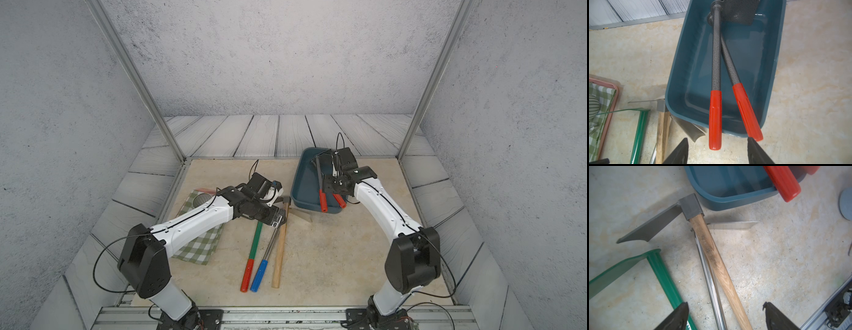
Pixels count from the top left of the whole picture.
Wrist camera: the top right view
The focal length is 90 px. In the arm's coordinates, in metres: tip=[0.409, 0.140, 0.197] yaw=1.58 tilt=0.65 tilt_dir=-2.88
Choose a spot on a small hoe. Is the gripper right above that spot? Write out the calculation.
Small hoe: at (715, 56)
Spot straight below the gripper: (730, 115)
Error right in the image ≈ -0.028 m
Error up in the image ≈ 0.136 m
Image right, in the arm's axes = (cos(yaw), sin(yaw)) = (cos(1.58), sin(1.58)) = (-0.009, 1.000)
Image up, in the arm's axes = (-sin(yaw), cos(yaw)) = (-1.000, -0.009)
Move = error right × image right + error up × image up = -0.028 × (-0.009, 1.000) + 0.136 × (-1.000, -0.009) = (-0.136, -0.029) m
Target = tip + move = (0.409, 0.140) + (-0.136, -0.029) = (0.273, 0.111) m
Distance to move = √((-0.136)² + (-0.029)²) = 0.139 m
Lined up (within 0.02 m)? 0.139 ≥ 0.02, so no
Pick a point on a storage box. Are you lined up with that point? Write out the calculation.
Storage box: at (677, 68)
Spot straight below the gripper: (730, 115)
Error right in the image ≈ -0.141 m
Error up in the image ≈ 0.121 m
Image right, in the arm's axes = (cos(yaw), sin(yaw)) = (cos(1.58), sin(1.58)) = (-0.009, 1.000)
Image up, in the arm's axes = (-sin(yaw), cos(yaw)) = (-1.000, -0.009)
Move = error right × image right + error up × image up = -0.141 × (-0.009, 1.000) + 0.121 × (-1.000, -0.009) = (-0.120, -0.142) m
Target = tip + move = (0.409, 0.140) + (-0.120, -0.142) = (0.289, -0.002) m
Distance to move = √((-0.120)² + (-0.142)²) = 0.186 m
Lined up (within 0.02 m)? 0.186 ≥ 0.02, so no
